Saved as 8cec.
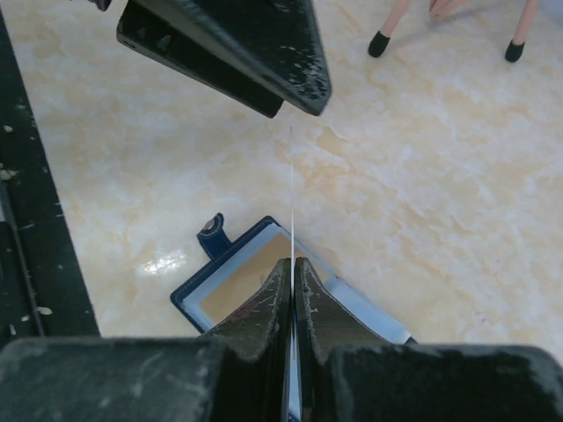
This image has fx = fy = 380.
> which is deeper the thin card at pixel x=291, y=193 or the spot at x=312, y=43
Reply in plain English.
Of the two, the thin card at pixel x=291, y=193 and the spot at x=312, y=43, the farther is the thin card at pixel x=291, y=193.
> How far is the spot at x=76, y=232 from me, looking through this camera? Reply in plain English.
The z-distance from the camera to the spot at x=76, y=232 is 30.2 cm.
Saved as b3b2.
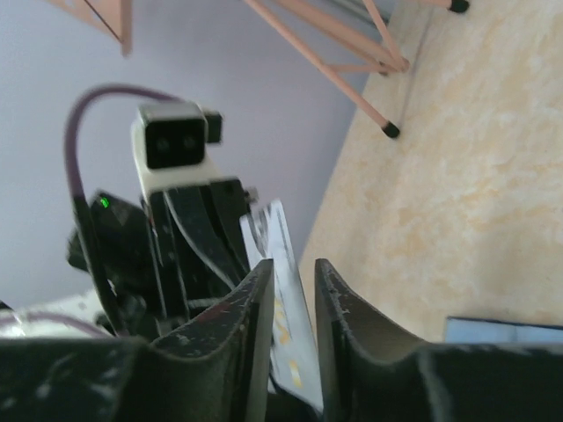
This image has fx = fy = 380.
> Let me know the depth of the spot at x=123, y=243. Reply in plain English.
From the viewpoint of this photo, the spot at x=123, y=243 is 31.0 cm away.
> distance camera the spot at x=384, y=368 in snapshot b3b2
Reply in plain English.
The range from the camera to the spot at x=384, y=368 in snapshot b3b2 is 4.2 cm.
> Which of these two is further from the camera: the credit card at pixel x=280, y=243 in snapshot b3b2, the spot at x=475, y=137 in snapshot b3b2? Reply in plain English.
Of the credit card at pixel x=280, y=243 in snapshot b3b2 and the spot at x=475, y=137 in snapshot b3b2, the more remote from the camera is the spot at x=475, y=137 in snapshot b3b2.
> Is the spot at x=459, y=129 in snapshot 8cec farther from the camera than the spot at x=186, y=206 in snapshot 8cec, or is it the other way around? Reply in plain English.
Between the spot at x=186, y=206 in snapshot 8cec and the spot at x=459, y=129 in snapshot 8cec, the one that lies farther from the camera is the spot at x=459, y=129 in snapshot 8cec.
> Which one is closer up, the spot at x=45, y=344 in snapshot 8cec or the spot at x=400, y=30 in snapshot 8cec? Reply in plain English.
Between the spot at x=400, y=30 in snapshot 8cec and the spot at x=45, y=344 in snapshot 8cec, the nearer to the camera turns out to be the spot at x=45, y=344 in snapshot 8cec.
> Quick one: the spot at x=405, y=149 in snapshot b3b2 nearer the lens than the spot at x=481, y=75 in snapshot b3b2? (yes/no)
no
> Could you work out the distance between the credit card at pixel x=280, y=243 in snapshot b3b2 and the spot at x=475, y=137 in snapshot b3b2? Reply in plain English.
distance from the credit card at pixel x=280, y=243 in snapshot b3b2 to the spot at x=475, y=137 in snapshot b3b2 is roughly 33.6 cm
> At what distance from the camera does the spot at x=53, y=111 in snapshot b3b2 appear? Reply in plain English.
The spot at x=53, y=111 in snapshot b3b2 sits 72.1 cm from the camera.
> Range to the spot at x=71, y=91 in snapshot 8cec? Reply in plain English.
The spot at x=71, y=91 in snapshot 8cec lies at roughly 37.4 cm from the camera.
